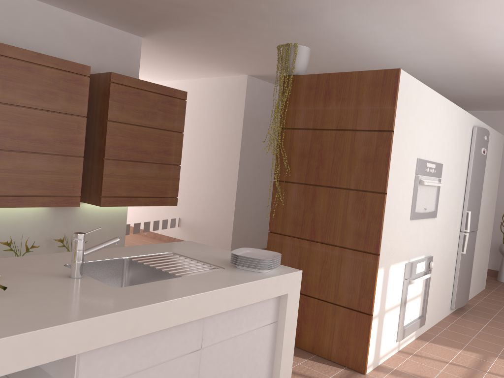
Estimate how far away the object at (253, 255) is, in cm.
212.9
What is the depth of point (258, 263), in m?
2.120
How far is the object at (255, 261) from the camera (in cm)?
213.0
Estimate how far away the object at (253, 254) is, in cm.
212.9
